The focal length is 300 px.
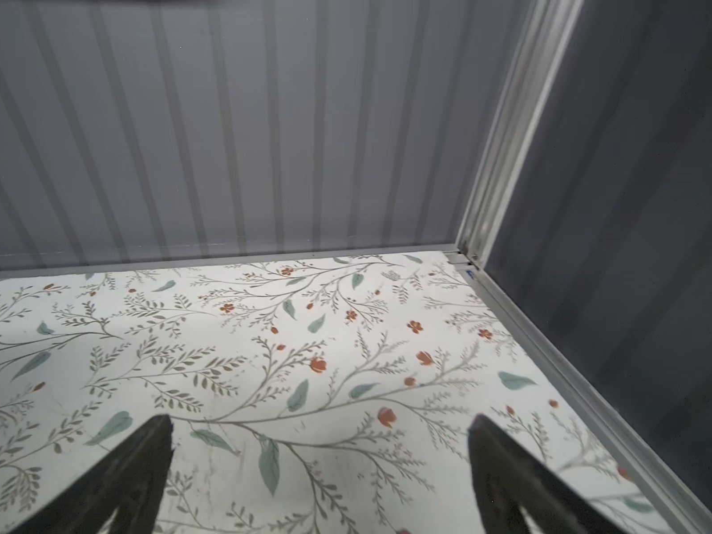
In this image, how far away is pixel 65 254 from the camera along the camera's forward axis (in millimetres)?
376

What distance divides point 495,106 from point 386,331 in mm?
319

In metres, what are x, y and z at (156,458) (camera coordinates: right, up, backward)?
(-0.057, -0.051, -0.081)

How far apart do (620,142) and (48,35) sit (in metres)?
0.571

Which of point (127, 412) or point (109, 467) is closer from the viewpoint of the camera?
point (109, 467)

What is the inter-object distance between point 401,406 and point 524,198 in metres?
0.321

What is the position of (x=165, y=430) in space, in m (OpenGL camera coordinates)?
(-0.058, -0.046, -0.085)

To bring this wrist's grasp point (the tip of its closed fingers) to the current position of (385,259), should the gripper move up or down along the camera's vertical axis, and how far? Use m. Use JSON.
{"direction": "up", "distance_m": 0.059}

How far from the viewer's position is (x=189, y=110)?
0.326 metres

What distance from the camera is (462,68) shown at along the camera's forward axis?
38.3 cm

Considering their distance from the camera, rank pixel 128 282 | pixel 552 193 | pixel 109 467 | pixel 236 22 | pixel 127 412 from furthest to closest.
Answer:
pixel 552 193 > pixel 128 282 > pixel 236 22 > pixel 127 412 > pixel 109 467

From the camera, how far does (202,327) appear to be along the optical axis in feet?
1.007

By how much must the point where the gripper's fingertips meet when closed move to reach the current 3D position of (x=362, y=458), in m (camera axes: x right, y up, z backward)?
(0.016, -0.086, -0.135)

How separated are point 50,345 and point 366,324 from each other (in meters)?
0.322

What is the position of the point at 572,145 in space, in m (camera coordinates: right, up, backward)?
(0.239, 0.128, -0.365)

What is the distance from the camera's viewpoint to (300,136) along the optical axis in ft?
1.231

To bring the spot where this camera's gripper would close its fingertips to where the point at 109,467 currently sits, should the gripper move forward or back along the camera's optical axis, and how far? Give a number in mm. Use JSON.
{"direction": "back", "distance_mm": 29}

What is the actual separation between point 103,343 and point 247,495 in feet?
0.685

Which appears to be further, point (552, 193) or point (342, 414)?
point (552, 193)

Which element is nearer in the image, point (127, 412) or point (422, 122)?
point (127, 412)

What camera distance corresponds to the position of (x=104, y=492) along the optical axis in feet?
0.198

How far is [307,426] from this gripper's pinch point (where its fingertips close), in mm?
167

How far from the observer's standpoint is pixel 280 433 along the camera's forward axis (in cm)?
23.5

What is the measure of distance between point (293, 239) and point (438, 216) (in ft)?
0.767

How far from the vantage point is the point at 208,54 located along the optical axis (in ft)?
0.998

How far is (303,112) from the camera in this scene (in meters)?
0.361

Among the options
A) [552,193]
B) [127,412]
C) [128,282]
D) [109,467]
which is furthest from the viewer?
[552,193]
